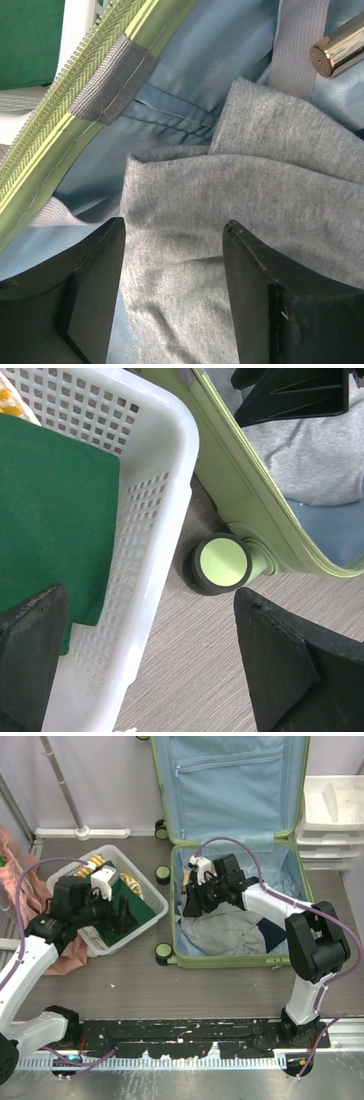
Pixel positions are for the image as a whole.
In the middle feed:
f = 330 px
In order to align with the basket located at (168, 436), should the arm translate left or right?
right
